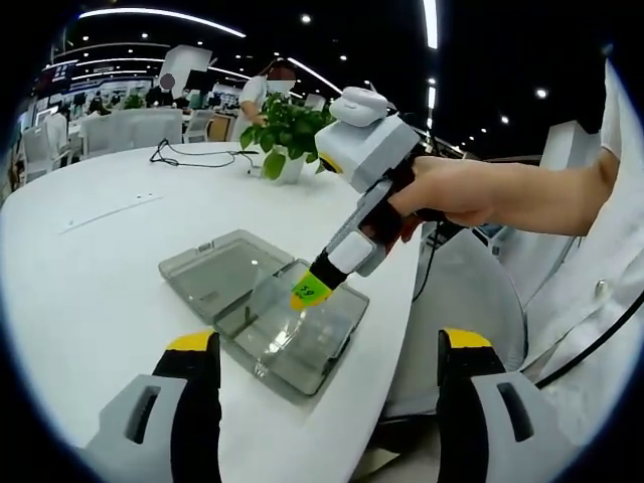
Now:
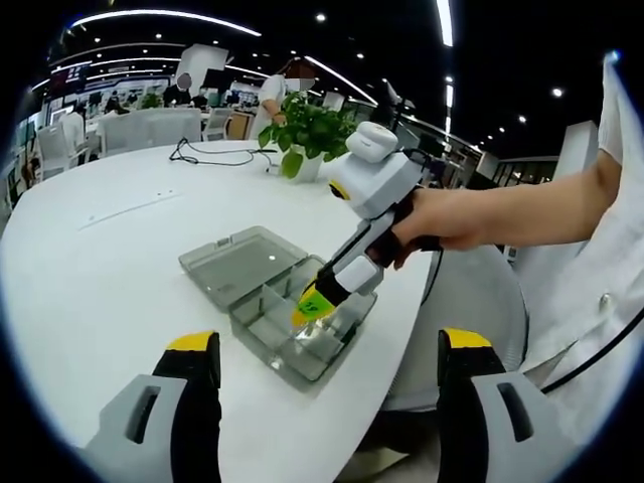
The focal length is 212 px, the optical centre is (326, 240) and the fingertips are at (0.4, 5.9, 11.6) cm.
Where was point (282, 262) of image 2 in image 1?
[267, 267]
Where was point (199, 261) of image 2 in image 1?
[180, 268]
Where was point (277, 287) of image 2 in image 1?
[264, 294]
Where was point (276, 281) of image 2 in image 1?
[262, 287]
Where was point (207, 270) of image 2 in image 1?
[189, 278]
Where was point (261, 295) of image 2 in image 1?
[247, 303]
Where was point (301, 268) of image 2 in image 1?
[287, 273]
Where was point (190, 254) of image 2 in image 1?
[171, 260]
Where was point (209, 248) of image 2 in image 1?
[190, 253]
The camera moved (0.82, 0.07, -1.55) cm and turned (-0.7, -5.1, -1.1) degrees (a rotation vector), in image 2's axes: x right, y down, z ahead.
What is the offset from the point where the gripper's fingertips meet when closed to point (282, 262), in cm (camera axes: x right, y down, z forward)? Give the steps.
Match in image 1: (267, 267)
Lens distortion: small
With the camera's turn undone = (267, 267) rotated by (0.7, 5.1, 1.1) degrees = (286, 263)
Shift in x = 286 − 282 = 4 px, too small to triangulate
Depth by eye ≈ 31.1 cm
Right of the camera = (x − centre x) × depth / focal length = (282 − 326) × 31.1 / 212 = -6.5 cm
Down from the camera = (y − centre y) × depth / focal length = (262 − 240) × 31.1 / 212 = 3.2 cm
Offset = (right, down, depth) − fingertips = (-6.5, 3.2, 31.1) − (0.4, 5.9, 11.6) = (-6.9, -2.7, 19.5) cm
Would the fingertips close on that exact spot? no
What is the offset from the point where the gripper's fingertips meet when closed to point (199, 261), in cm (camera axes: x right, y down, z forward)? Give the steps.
Match in image 1: (180, 268)
Lens distortion: too large to triangulate
Depth by eye ≈ 25.2 cm
Right of the camera ≈ -17.3 cm
Down from the camera ≈ 2.8 cm
Offset = (right, down, depth) − fingertips = (-17.3, 2.8, 25.2) − (0.4, 5.9, 11.6) = (-17.7, -3.1, 13.6) cm
Would the fingertips close on that exact spot? no
